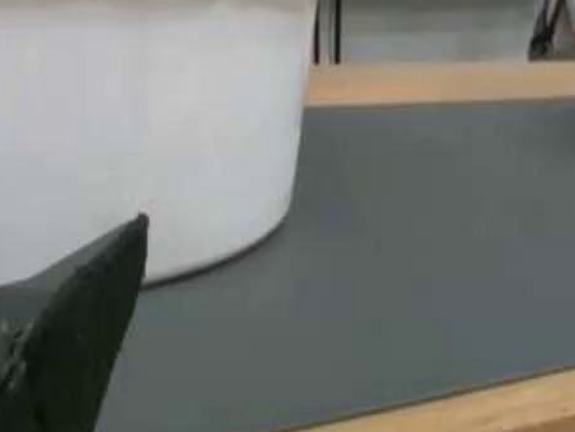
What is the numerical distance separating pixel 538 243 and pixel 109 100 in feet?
0.730

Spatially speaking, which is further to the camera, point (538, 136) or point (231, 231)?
point (538, 136)

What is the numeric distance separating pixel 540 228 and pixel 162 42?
222 millimetres

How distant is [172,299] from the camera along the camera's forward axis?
26.3 cm

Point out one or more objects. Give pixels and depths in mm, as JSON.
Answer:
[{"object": "bowl", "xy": [66, 107], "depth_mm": 228}]

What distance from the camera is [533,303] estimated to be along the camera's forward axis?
10.35 inches

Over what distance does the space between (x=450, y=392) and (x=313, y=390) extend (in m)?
0.049

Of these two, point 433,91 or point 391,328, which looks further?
point 433,91

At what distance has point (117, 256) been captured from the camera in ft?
0.376

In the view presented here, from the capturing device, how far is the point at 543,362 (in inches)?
8.86

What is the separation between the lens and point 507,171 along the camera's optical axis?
16.54 inches

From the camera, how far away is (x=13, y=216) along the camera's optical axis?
0.242m

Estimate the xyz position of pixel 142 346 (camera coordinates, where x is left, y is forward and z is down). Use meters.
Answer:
(0.053, 0.234, 0.037)

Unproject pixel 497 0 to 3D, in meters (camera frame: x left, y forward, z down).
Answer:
(-1.133, 3.212, -0.869)

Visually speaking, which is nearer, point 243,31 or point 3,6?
point 3,6

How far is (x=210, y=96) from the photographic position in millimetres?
251

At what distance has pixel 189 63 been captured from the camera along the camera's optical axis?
24.0 cm
